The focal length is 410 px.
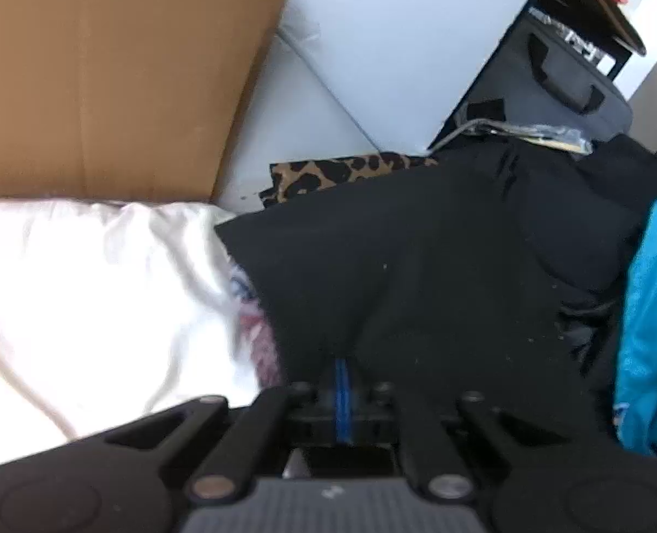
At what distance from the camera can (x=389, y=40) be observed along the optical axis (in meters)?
0.255

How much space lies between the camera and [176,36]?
178mm

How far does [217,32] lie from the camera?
182 mm

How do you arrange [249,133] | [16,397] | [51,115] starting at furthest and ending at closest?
[249,133], [51,115], [16,397]

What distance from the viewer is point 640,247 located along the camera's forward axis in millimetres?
241

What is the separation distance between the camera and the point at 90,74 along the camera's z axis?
184 millimetres

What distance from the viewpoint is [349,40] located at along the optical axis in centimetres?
24.8

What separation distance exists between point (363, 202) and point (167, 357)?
0.471 feet

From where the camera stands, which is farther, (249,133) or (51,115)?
(249,133)

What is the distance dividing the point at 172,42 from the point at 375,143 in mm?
197

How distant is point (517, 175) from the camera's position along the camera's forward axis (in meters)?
0.376

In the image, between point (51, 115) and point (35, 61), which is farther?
point (51, 115)

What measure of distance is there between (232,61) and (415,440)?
0.211 metres

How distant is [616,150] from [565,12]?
299 mm

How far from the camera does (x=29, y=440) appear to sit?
149 millimetres

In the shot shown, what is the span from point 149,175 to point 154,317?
110mm

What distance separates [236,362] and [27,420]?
0.424 feet

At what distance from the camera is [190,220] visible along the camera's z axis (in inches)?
10.92

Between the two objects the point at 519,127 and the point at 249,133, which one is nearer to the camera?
the point at 249,133

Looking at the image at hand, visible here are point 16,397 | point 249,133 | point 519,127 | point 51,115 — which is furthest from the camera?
point 519,127

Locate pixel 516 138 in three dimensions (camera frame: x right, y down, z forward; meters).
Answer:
(0.222, -0.152, 0.423)

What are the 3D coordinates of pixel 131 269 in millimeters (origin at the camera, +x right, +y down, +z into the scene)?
(-126, 2, 236)

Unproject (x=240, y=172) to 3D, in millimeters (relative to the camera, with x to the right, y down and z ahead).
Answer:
(-71, -75, 311)
